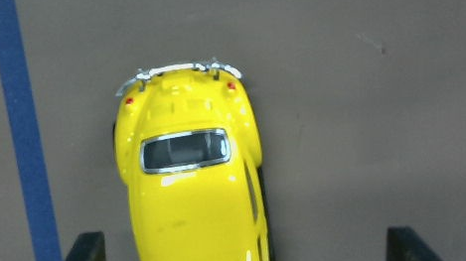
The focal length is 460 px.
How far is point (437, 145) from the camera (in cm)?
16.6
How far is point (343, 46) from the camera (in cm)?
16.2
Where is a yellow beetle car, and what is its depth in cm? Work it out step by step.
Location: (188, 148)
Edge pixels: (129, 203), (260, 183)
Apparent size = sqrt((260 - 129)^2 + (203 - 183)^2) = 133 px
True size: about 4.0 cm
Distance from the camera = focal length * true size / apparent size = 460 * 4.0 / 133 = 13.8 cm
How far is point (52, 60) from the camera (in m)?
0.16
